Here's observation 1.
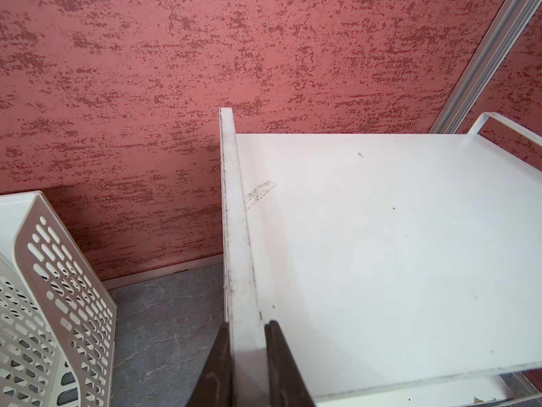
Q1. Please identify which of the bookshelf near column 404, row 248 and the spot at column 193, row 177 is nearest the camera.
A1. Checking the bookshelf near column 404, row 248 against the spot at column 193, row 177, the one with less depth is the bookshelf near column 404, row 248.

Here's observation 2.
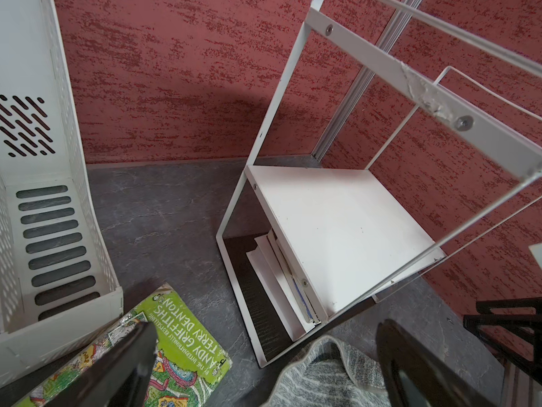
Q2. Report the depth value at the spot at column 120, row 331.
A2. The spot at column 120, row 331 has a depth from the camera of 25cm.

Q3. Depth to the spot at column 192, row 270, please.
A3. From where the picture was taken, the spot at column 192, row 270 is about 37cm away.

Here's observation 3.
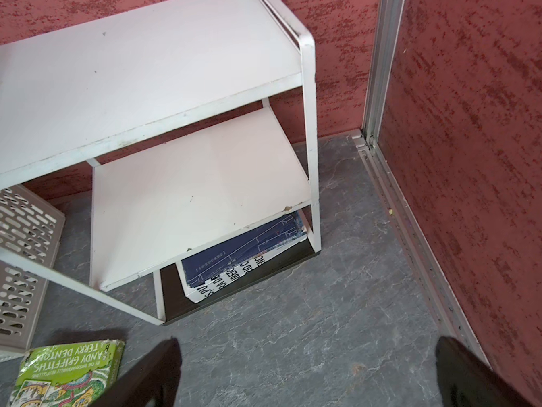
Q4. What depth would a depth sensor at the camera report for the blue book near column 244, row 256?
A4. Relative to the camera, the blue book near column 244, row 256 sits at a depth of 45cm.

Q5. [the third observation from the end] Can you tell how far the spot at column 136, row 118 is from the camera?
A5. The spot at column 136, row 118 has a depth from the camera of 30cm.

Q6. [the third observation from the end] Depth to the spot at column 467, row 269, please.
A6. Seen from the camera, the spot at column 467, row 269 lies at a depth of 15cm.

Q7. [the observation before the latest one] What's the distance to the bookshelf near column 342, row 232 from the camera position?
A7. By my estimate, the bookshelf near column 342, row 232 is 30cm from the camera.

